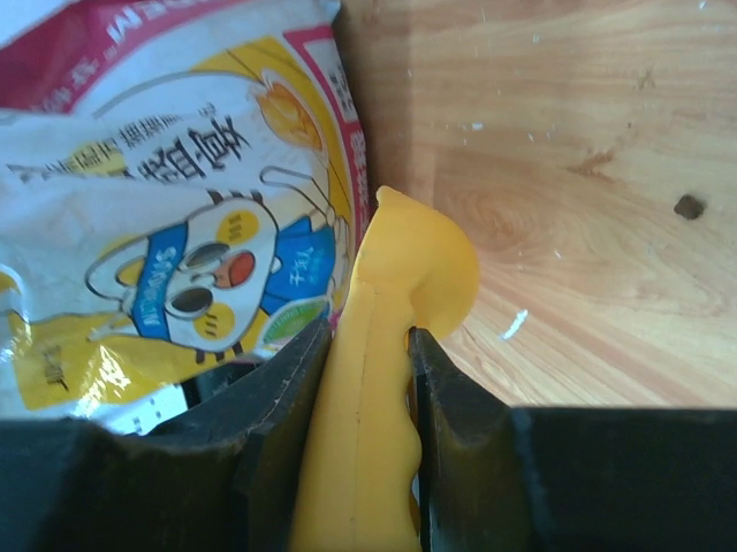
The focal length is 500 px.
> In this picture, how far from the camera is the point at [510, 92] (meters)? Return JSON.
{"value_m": 0.222}
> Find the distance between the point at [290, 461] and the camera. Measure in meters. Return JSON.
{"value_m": 0.085}
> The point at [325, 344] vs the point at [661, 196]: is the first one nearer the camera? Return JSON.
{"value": true}
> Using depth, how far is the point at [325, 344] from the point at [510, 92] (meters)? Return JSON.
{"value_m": 0.159}
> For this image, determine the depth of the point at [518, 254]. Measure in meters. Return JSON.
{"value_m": 0.243}
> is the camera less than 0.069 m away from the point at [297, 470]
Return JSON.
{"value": false}
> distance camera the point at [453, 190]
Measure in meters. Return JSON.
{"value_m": 0.281}
